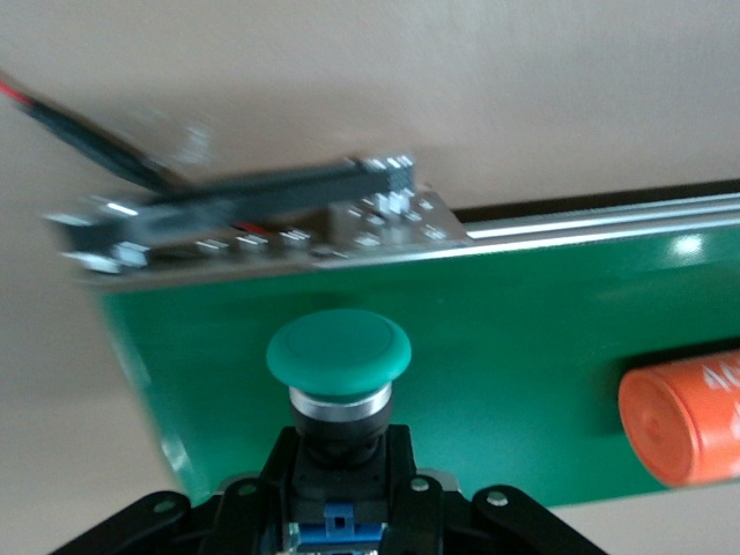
Would you say the green-capped button is wider than 5.3 cm?
No
Compare the orange cylinder with the green-capped button: which one is closer to the camera? Tell me briefly.
the green-capped button
